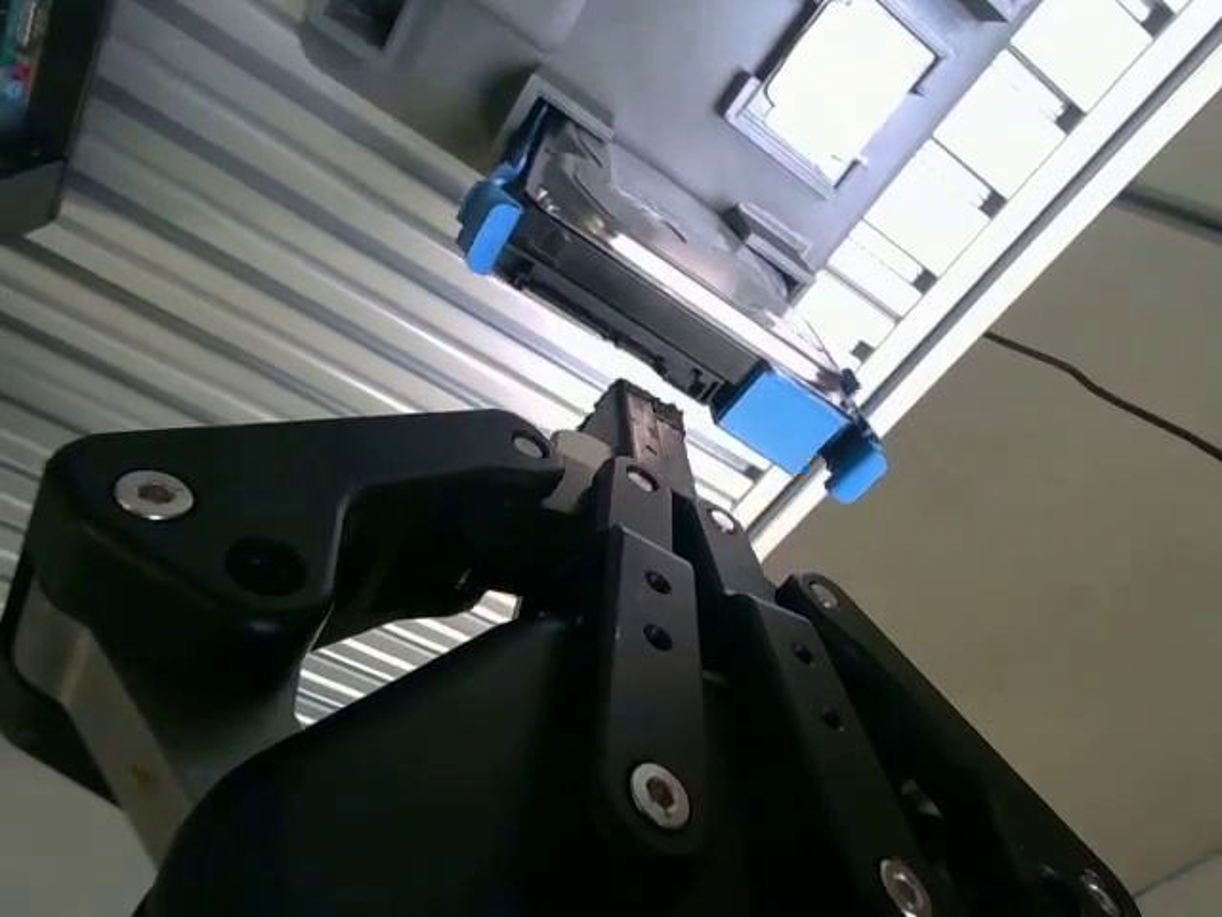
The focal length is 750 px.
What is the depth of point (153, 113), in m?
0.289
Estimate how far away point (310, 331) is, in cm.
33.9
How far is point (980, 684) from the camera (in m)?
1.705
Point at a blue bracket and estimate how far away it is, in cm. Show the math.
Pixel: (795, 428)
Edges: (738, 393), (880, 475)
Size in pixels = √((880 - 738)² + (475 - 393)²) = 164 px
Physical size ≈ 4.2 cm
Depth = focal length · physical size / size in pixels = 750 · 4.2 / 164 = 19.2 cm
